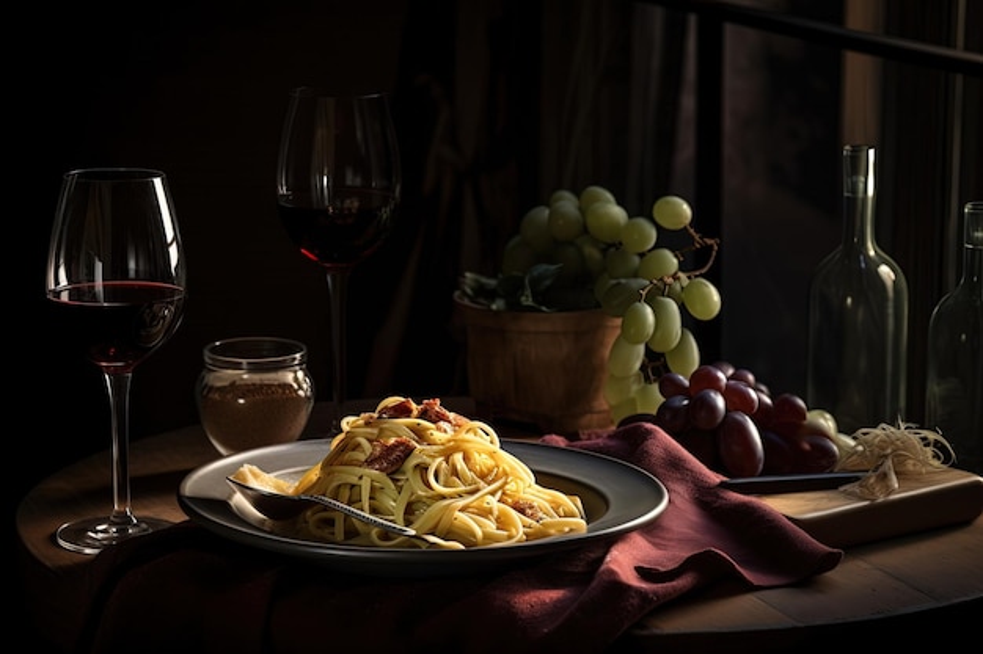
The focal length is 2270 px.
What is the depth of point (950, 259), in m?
2.18
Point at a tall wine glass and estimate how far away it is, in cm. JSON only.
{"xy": [116, 306], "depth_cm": 135.0}
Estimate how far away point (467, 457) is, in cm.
136.5
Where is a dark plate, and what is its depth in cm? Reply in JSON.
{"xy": [550, 468], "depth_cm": 140.5}
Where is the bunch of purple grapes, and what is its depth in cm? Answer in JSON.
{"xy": [743, 424], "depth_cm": 146.8}
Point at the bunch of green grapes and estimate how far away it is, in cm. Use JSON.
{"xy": [625, 283], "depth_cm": 163.6}
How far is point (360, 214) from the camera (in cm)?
154.2
